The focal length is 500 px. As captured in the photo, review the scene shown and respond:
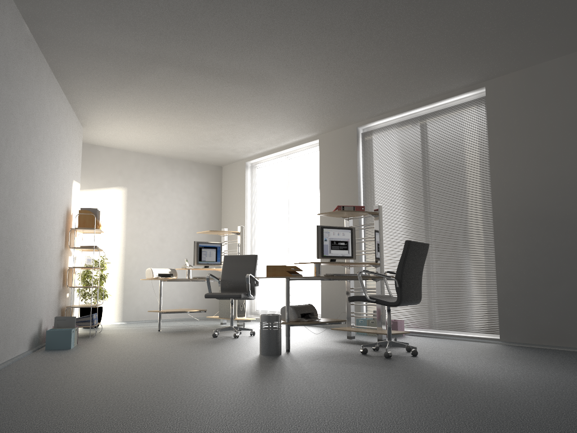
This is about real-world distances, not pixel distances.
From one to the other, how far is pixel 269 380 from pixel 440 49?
363cm

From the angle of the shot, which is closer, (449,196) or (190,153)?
(449,196)

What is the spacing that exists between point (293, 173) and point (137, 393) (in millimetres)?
5940

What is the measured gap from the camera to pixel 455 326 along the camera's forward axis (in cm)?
595

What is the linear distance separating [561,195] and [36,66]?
540 cm

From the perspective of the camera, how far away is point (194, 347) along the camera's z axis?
529cm

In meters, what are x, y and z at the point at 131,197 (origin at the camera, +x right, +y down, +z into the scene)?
(-2.76, -0.33, 8.75)

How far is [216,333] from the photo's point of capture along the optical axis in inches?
244

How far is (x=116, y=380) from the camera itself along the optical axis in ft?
11.4

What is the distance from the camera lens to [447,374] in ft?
12.0

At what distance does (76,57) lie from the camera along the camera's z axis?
5.17m

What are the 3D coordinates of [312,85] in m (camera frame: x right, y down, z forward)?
(0.29, -1.55, 5.95)

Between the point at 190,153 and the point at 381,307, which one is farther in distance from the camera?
the point at 190,153

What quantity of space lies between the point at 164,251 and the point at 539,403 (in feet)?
23.8

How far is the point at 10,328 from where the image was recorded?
4.28m

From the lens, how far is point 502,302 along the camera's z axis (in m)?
5.46

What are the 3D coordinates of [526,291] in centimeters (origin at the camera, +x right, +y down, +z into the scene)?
(252, 79, 528)

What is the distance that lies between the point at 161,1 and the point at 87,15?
73cm

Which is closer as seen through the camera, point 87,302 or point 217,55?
point 217,55

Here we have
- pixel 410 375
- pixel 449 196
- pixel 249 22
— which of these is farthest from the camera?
pixel 449 196

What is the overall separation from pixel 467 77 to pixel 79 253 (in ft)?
20.7

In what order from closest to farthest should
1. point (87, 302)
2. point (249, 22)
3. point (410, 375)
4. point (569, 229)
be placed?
point (410, 375) → point (249, 22) → point (569, 229) → point (87, 302)

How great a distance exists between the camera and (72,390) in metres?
3.18
